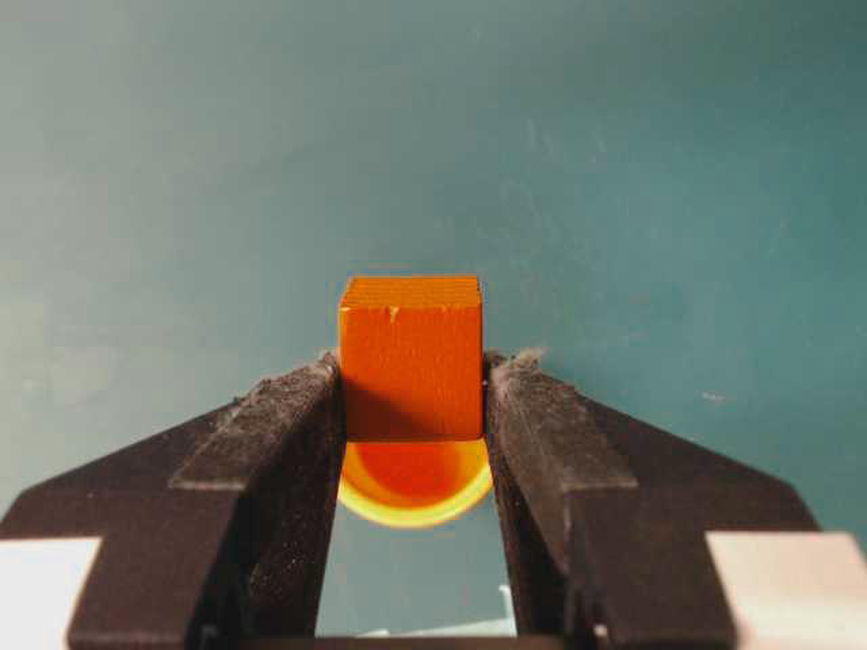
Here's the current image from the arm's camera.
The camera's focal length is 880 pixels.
Question: To grasp the block at (411, 331), what opening width is needed? Use inches. Round it. Just the number.
Answer: 1

